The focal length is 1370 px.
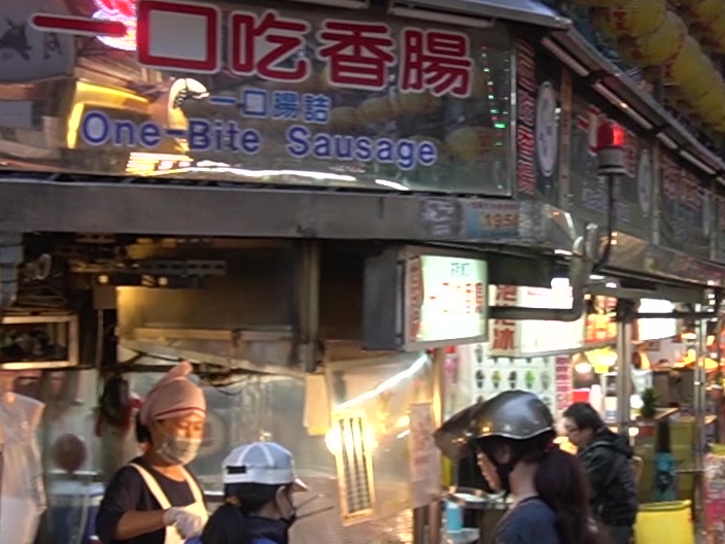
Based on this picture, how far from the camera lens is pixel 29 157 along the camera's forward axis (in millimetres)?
5783

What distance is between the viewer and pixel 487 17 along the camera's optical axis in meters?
6.85

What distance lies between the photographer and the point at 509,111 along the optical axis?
7.05m

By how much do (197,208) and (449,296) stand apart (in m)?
1.63

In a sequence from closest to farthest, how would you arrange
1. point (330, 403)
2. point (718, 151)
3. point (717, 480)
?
point (330, 403) < point (717, 480) < point (718, 151)

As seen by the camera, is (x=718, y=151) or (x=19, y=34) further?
(x=718, y=151)

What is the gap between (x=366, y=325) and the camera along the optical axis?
254 inches

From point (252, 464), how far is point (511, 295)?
5030 millimetres

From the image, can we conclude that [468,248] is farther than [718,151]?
No

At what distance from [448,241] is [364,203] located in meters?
0.48

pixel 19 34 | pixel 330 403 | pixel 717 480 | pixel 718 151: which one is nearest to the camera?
pixel 19 34

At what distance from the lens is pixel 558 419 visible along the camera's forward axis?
35.1ft

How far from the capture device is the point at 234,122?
6278 millimetres

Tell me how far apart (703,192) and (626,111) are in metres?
5.72

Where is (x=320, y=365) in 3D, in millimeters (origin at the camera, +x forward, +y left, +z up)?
(6850, 198, -461)

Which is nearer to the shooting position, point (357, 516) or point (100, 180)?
point (100, 180)

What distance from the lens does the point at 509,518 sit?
184 inches

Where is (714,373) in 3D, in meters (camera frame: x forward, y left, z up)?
(18.33, -4.79, -1.39)

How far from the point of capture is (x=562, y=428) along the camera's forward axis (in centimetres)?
1004

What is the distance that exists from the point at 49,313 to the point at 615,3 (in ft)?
17.0

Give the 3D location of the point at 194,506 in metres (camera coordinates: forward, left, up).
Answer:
(6.08, 0.72, -1.02)

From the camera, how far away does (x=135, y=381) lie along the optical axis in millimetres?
8060

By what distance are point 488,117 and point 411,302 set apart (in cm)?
114
